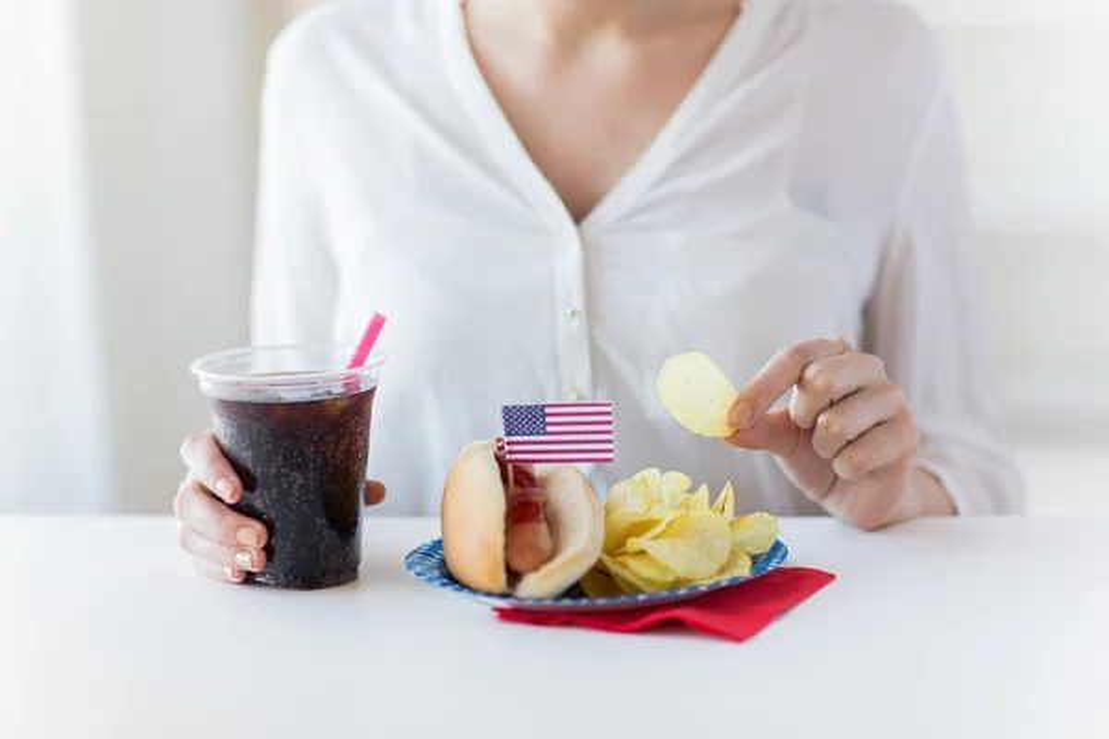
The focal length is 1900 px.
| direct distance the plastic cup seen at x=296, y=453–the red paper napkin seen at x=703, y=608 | 8.4 inches |
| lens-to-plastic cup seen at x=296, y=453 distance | 37.0 inches |
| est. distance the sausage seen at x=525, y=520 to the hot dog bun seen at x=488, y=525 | 0.7 inches |
